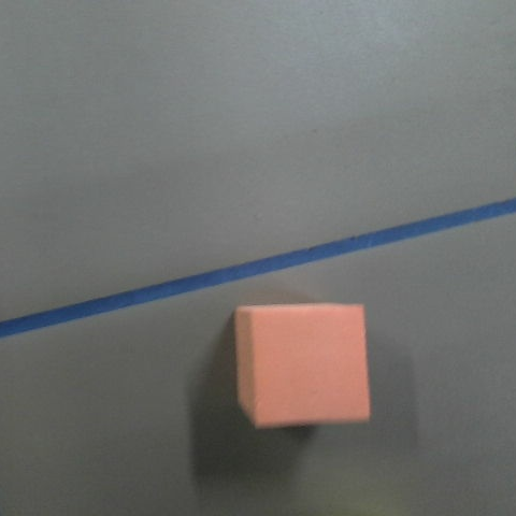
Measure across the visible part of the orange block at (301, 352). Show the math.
Physical size ~ 6.3 cm
Edge pixels: (299, 304), (305, 424)
Size in pixels = sqrt((305 - 299)**2 + (424 - 304)**2) = 120 px
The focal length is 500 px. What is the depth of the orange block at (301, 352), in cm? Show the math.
Depth = focal length * physical size / size in pixels = 500 * 6.3 / 120 = 26.2 cm
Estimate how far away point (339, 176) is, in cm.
34.0
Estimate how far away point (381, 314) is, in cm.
33.4
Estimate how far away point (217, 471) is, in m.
0.319
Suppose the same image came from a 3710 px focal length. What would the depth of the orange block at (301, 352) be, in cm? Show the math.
Depth = focal length * physical size / size in pixels = 3710 * 6.3 / 120 = 194.8 cm
